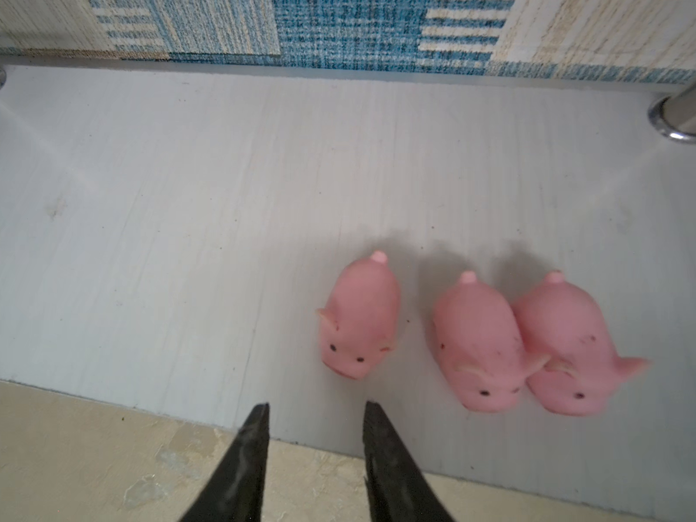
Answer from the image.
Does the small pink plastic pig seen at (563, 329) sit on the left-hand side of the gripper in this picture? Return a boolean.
false
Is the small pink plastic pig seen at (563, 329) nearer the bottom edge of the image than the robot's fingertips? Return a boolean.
False.
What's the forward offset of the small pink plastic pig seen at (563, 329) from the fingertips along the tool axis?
25 mm forward.
